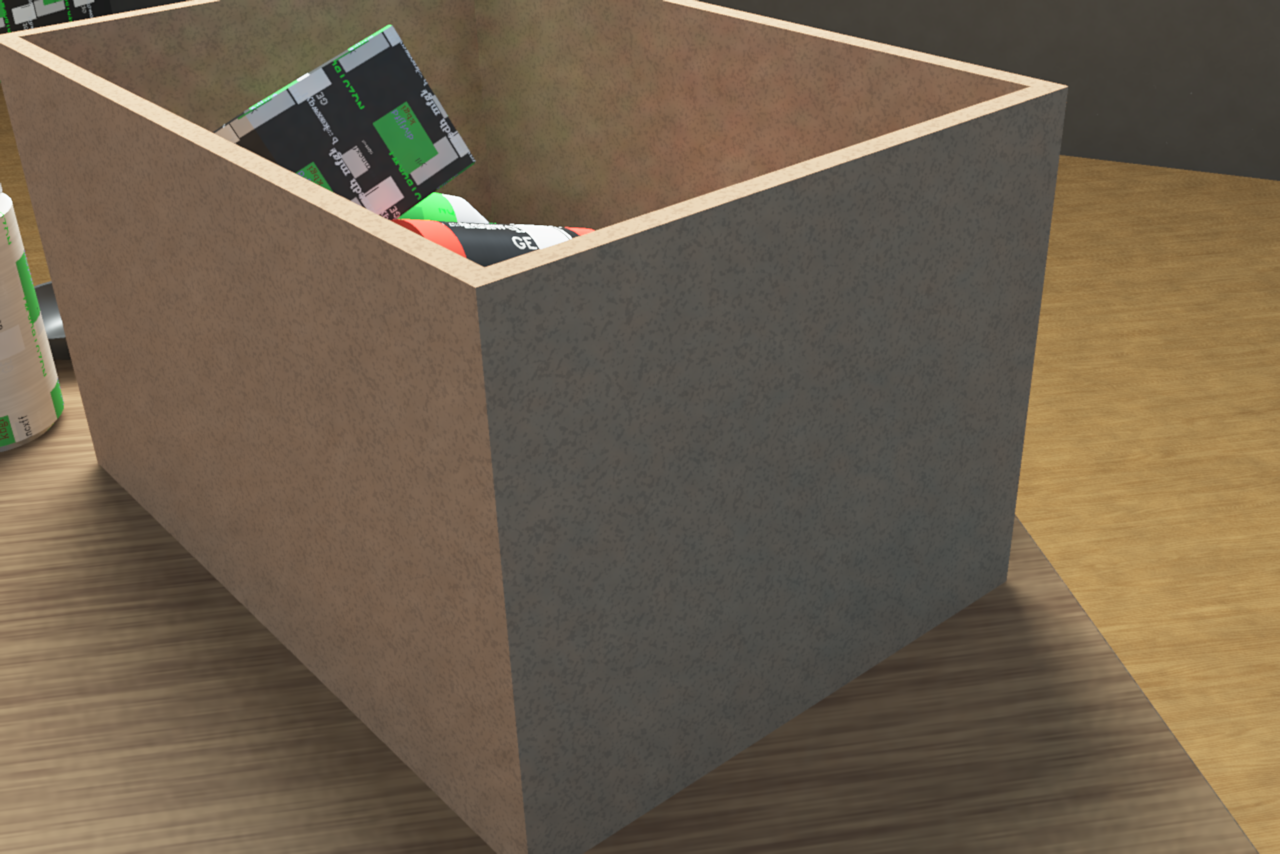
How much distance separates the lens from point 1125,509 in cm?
210.7

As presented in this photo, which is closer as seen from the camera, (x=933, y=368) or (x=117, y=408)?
(x=933, y=368)

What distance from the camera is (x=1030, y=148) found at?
1.658ft

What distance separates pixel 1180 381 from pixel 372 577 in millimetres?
2234

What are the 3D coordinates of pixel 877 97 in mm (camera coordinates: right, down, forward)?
(96, -134, 566)

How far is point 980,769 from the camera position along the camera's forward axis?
51.4 centimetres

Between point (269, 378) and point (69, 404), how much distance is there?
34.3 cm

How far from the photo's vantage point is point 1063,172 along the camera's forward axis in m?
3.412

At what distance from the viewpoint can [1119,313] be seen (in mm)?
2706

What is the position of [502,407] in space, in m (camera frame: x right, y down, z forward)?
(-0.038, -0.005, 0.384)

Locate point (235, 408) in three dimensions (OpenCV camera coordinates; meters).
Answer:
(-0.155, -0.007, 0.536)

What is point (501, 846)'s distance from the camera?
0.479 m

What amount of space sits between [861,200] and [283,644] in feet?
1.014

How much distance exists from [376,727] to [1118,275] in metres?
2.603

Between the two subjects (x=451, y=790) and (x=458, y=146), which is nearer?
(x=451, y=790)

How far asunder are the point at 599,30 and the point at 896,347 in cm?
27.8

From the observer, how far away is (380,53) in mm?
550

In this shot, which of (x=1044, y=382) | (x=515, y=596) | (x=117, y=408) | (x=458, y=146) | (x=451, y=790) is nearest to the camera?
(x=515, y=596)

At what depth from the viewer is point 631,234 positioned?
15.44 inches

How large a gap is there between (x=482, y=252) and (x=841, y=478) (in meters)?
0.160

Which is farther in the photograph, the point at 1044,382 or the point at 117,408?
the point at 1044,382

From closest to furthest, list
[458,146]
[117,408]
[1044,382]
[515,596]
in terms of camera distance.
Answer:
[515,596] < [458,146] < [117,408] < [1044,382]

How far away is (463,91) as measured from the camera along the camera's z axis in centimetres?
77.9
